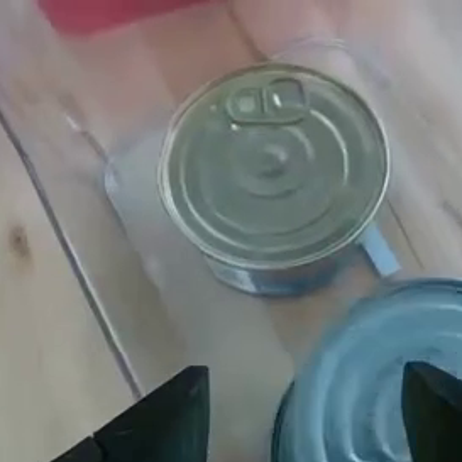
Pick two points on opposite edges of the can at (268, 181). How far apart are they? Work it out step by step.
True span ≈ 8.5 cm
Edge pixels: (191, 241), (368, 105)
Span in pixels = sqrt((368 - 191)^2 + (241 - 105)^2) = 223 px
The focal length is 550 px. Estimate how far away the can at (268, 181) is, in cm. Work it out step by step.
Distance = focal length * true span / span in pixels = 550 * 8.5 / 223 = 21.0 cm
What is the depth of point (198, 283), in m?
0.242
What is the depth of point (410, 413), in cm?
10.3
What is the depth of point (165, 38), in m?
0.282
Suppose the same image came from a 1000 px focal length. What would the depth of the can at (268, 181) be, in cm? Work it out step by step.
Distance = focal length * true span / span in pixels = 1000 * 8.5 / 223 = 38.1 cm
